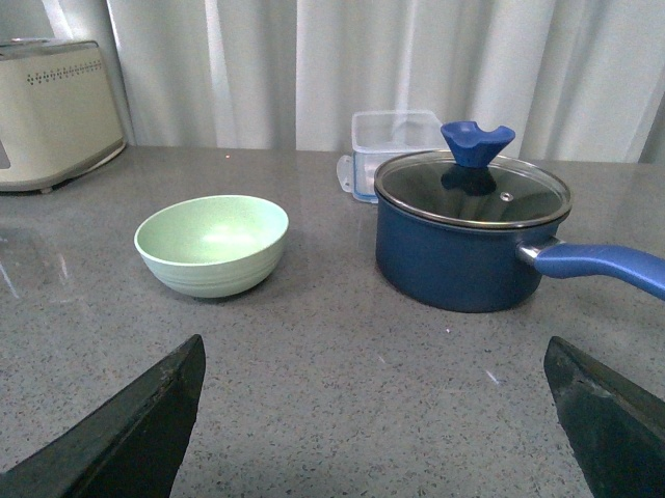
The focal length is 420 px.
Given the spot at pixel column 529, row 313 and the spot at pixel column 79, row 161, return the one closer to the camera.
the spot at pixel column 529, row 313

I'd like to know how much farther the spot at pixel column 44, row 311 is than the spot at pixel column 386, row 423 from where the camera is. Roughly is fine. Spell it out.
ten centimetres

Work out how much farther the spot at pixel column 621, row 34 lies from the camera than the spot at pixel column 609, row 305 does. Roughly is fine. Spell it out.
twenty-four centimetres

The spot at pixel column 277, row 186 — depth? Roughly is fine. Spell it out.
fifty-nine centimetres

